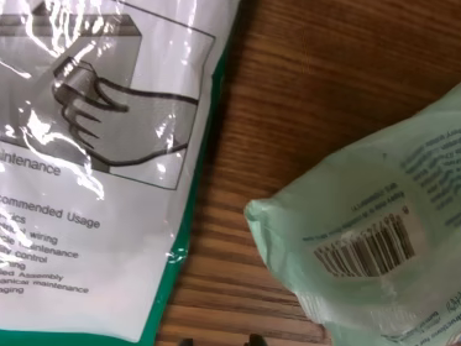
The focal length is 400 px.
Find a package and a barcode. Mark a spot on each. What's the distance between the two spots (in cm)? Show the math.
Package: pixel (451, 216), depth ~ 10.3 cm
Barcode: pixel (363, 255), depth ~ 10.3 cm
Difference across the image ~ 2.5 cm
Depth difference = 10.3 - 10.3 = 0.0 cm
Straight-line distance = sqrt(difference across the image**2 + depth difference**2) = sqrt(2.5**2 + 0.0**2) = 2.5 cm
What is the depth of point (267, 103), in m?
0.12
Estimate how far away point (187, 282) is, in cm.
13.7
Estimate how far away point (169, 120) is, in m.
0.10
